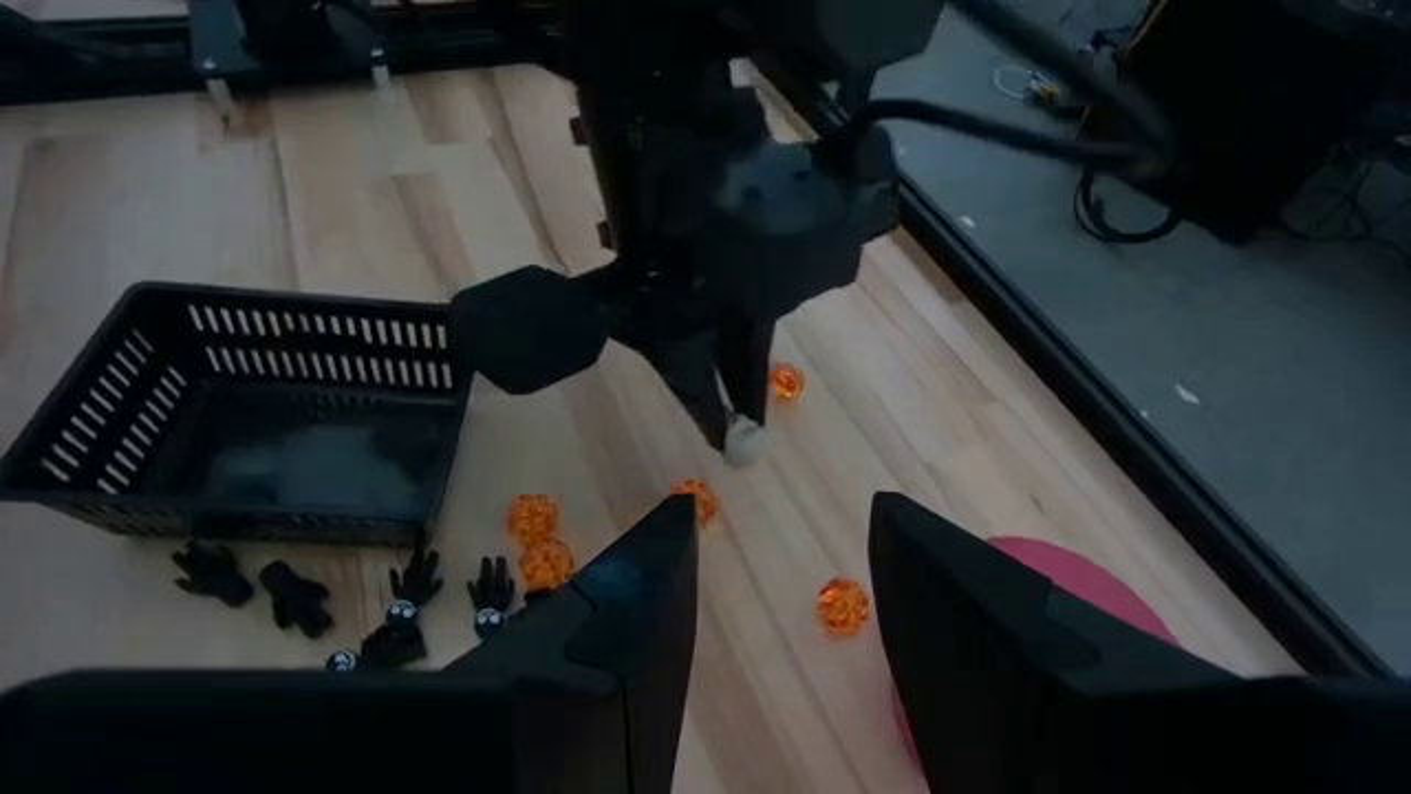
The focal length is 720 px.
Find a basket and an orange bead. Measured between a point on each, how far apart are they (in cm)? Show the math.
Basket: pixel (248, 420), depth: about 33.8 cm
Orange bead: pixel (845, 605), depth: about 31.5 cm
Offset in the image plane: about 29.0 cm
Depth offset = 33.8 - 31.5 = 2.3 cm
Straight-line distance = sqrt(offset in the image plane^2 + depth offset^2) = sqrt(29.0^2 + 2.3^2) = 29.1 cm
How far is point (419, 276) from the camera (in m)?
0.417
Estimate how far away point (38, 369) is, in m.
0.341
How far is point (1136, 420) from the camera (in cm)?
39.9
